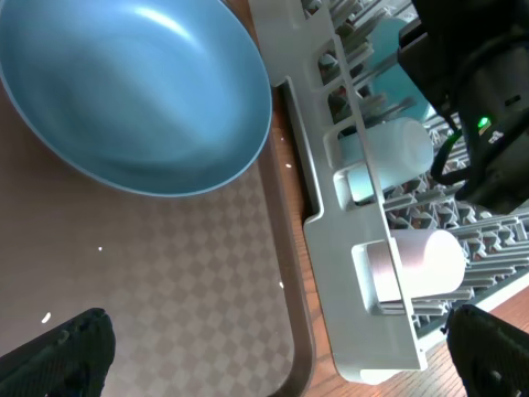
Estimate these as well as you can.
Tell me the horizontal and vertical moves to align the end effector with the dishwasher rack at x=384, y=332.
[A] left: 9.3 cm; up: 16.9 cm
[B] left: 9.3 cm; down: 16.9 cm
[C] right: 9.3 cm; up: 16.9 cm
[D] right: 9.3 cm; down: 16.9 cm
[D]
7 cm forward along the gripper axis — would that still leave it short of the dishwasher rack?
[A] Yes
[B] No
[A]
